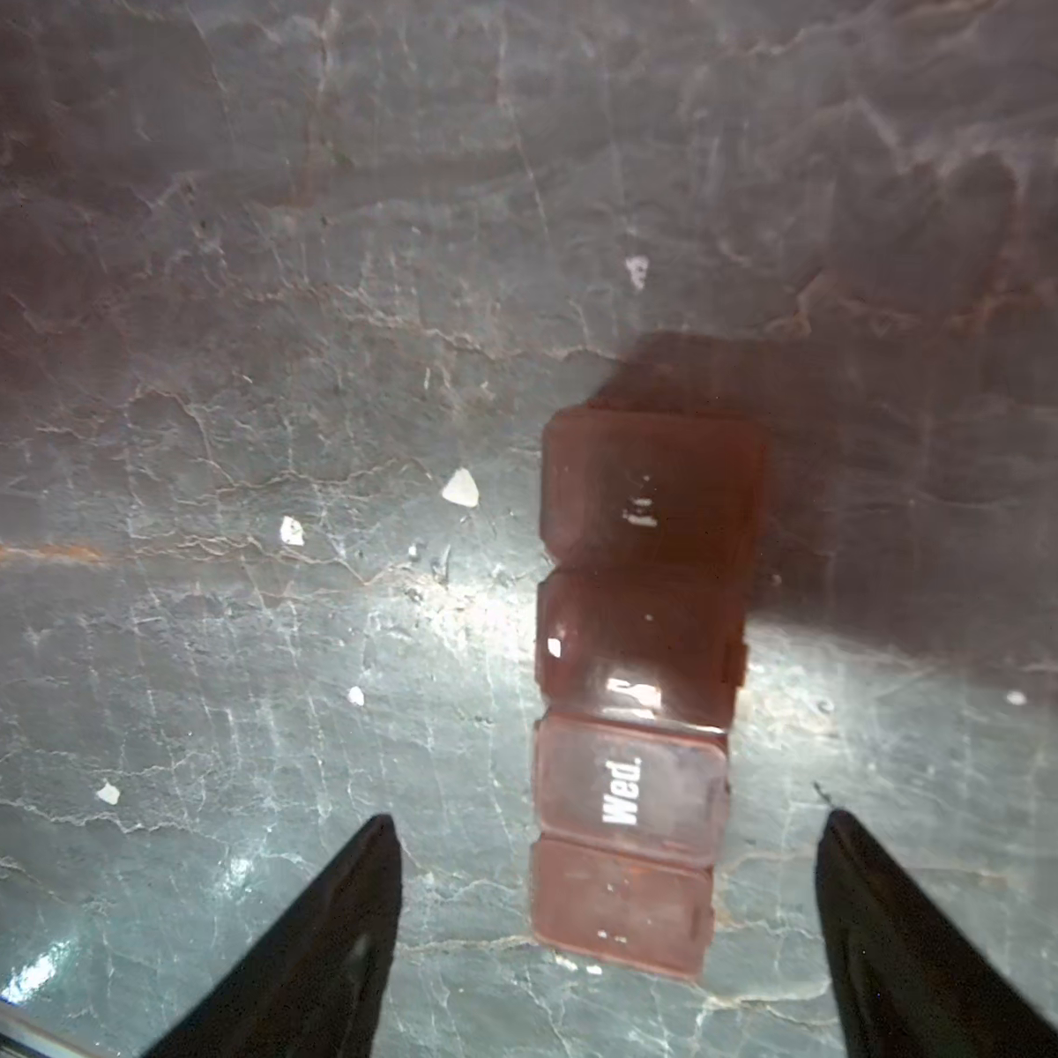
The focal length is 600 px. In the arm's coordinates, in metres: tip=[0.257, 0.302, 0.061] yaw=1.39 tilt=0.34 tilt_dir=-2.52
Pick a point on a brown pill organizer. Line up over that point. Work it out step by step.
Brown pill organizer: at (637, 697)
Where the gripper would land: (628, 752)
Gap right in the picture ≈ 0.001 m
Gap up in the picture ≈ 0.011 m
Picture right, in the arm's axes = (cos(yaw), sin(yaw)) = (cos(1.39), sin(1.39)) = (0.180, 0.984)
Picture up, in the arm's axes = (-sin(yaw), cos(yaw)) = (-0.984, 0.180)
Move = gap right · picture right + gap up · picture up = 0.001 · (0.180, 0.984) + 0.011 · (-0.984, 0.180) = (-0.011, 0.003) m
Target = tip + move = (0.257, 0.302) + (-0.011, 0.003) = (0.246, 0.305) m
Length of the move = √((-0.011)² + 0.003²) = 0.011 m
Lined up already (within 0.02 m)? 0.011 < 0.02, so yes
